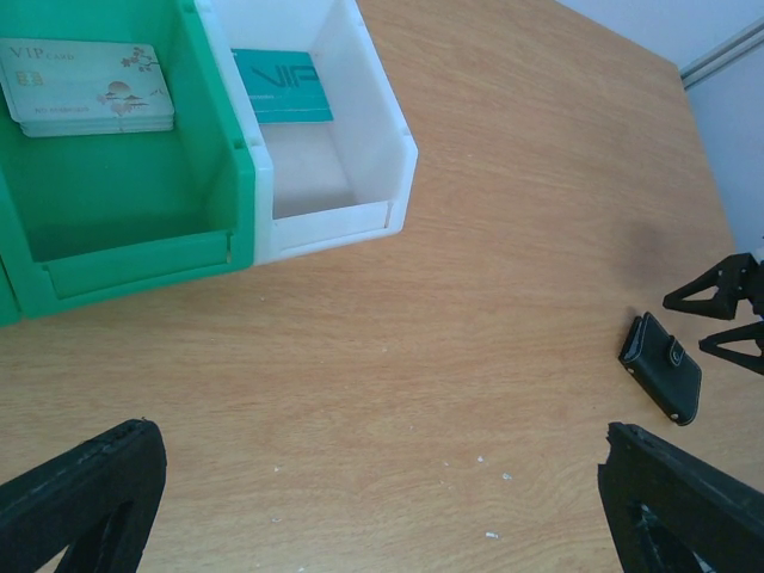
What's the depth of the box @ (336, 179) in this frame in cm? A rough figure will do.
Depth: 37 cm.
How far should the hand move laterally to line up with the box @ (336, 179) in cm? A rough figure will do.
Best guess: 4 cm left.
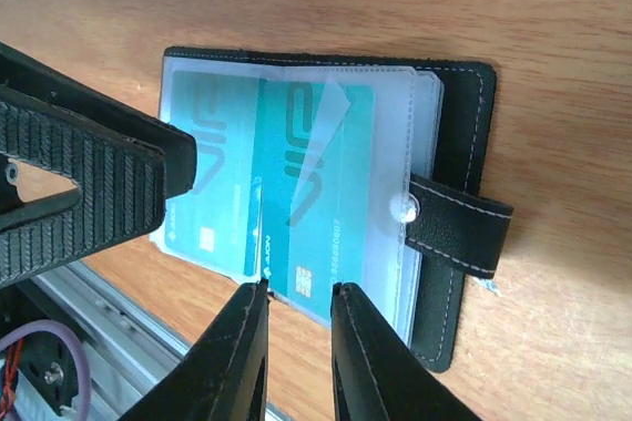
What's the depth of the card holder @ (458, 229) in this frame in cm? A rough figure will do.
Depth: 12 cm.
How far should the hand move laterally to line up with the card holder in cm? A rough figure will do.
Best guess: 5 cm right.
